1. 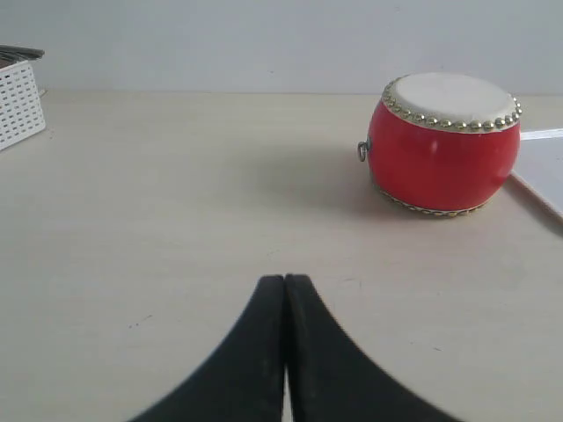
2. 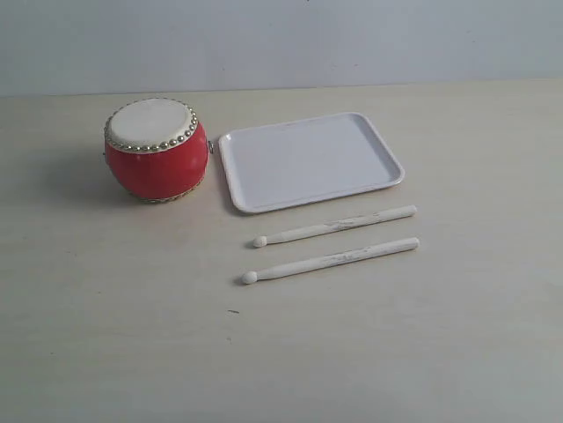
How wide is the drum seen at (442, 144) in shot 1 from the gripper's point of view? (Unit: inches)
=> 5.3
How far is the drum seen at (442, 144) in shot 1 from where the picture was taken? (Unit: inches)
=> 14.5
